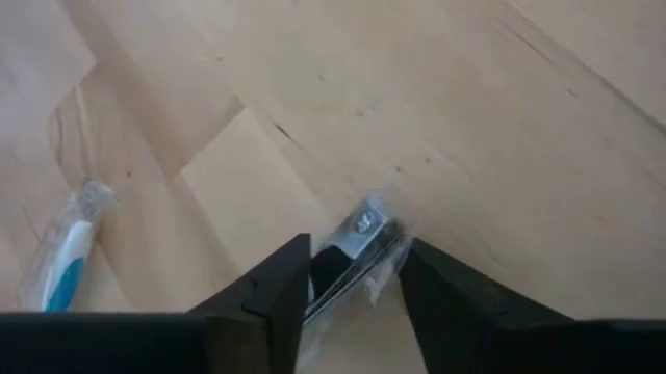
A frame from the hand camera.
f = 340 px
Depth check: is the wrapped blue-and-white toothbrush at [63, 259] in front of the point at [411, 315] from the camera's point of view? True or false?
False.
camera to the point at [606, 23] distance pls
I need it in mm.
Maybe 98mm.
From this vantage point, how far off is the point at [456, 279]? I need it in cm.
That's 7.2cm.
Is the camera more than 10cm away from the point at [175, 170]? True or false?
True.
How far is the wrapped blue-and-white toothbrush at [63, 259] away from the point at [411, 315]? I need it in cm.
roughly 14.2cm
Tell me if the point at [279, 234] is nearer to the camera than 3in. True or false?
False.
